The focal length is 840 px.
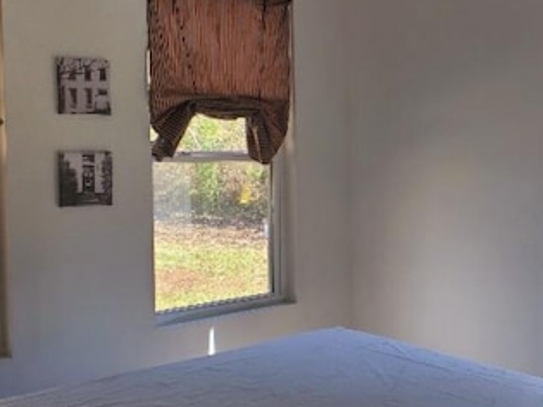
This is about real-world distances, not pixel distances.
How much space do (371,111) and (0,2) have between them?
1.86 m

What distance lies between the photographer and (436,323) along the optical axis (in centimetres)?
402

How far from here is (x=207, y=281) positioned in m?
4.04

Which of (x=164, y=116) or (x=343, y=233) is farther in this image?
(x=343, y=233)

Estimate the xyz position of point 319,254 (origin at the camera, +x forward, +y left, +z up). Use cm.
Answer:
(433, -25, -26)

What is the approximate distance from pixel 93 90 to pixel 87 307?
0.90m

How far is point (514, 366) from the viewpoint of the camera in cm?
366

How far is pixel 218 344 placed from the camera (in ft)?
13.0

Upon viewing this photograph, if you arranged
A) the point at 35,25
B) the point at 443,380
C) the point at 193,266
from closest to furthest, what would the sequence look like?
the point at 443,380 → the point at 35,25 → the point at 193,266

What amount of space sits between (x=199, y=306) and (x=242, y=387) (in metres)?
1.38

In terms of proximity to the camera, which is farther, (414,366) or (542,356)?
(542,356)

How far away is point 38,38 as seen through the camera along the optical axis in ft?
11.1

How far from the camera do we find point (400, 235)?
4180 mm

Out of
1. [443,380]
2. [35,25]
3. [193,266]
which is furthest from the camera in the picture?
[193,266]

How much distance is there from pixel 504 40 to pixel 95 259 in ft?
6.60

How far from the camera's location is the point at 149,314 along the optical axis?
375cm

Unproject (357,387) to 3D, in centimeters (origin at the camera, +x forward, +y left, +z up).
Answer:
(263, -27, -58)

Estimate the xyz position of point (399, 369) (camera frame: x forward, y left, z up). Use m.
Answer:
(2.79, -0.43, -0.56)

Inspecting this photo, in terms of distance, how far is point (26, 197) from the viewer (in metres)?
3.38

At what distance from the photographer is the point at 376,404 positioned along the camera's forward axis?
2465mm

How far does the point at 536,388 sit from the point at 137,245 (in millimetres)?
1868

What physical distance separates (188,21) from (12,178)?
3.50 ft

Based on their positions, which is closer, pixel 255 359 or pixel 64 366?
pixel 255 359
